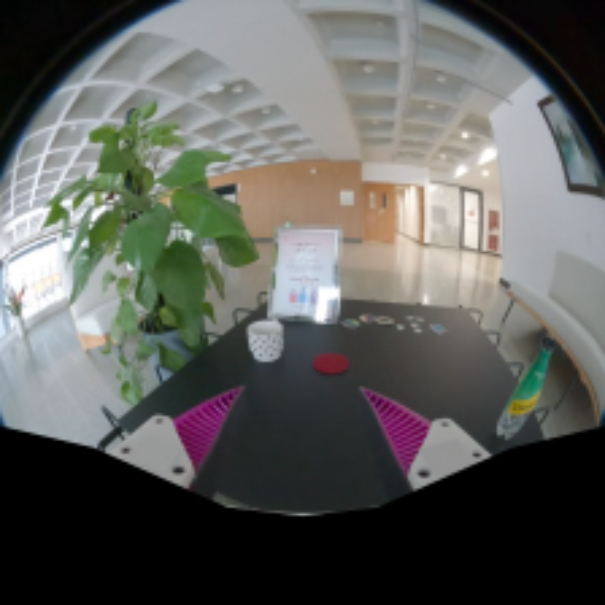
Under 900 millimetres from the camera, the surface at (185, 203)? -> yes
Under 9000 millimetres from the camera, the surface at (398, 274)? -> yes
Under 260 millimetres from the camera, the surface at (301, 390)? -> no
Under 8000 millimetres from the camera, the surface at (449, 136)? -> yes
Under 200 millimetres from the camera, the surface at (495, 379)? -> no
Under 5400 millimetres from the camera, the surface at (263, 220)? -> no
